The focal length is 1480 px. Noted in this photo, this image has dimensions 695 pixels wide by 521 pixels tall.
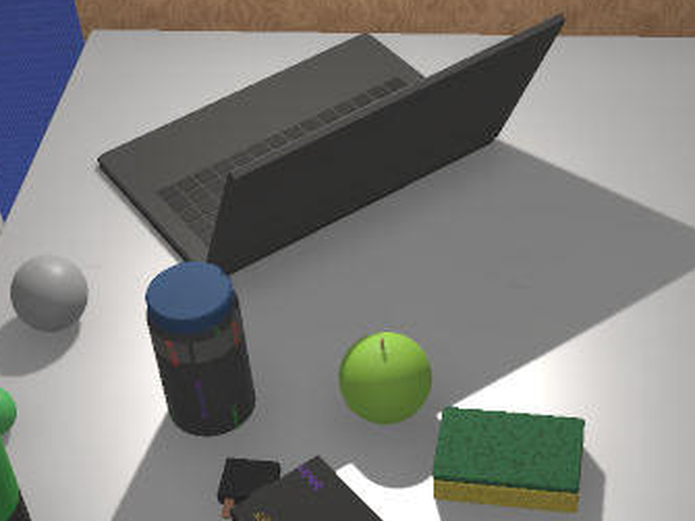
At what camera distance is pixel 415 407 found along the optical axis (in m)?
1.098

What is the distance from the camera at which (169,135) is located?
1385 mm

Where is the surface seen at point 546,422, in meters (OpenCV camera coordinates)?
(0.144, 0.117, 1.077)

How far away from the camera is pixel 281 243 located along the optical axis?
4.151ft

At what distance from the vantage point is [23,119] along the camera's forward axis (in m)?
2.693

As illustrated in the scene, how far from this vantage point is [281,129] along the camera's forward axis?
1379 millimetres

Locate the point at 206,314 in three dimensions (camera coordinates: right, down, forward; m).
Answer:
(-0.099, 0.038, 1.042)

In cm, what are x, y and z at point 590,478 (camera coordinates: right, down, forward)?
(17.5, 15.7, 107.4)

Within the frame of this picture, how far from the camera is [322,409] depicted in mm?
1139

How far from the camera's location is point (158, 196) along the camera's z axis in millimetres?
1323

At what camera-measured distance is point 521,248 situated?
1256 millimetres

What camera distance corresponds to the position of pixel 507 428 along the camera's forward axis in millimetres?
1075
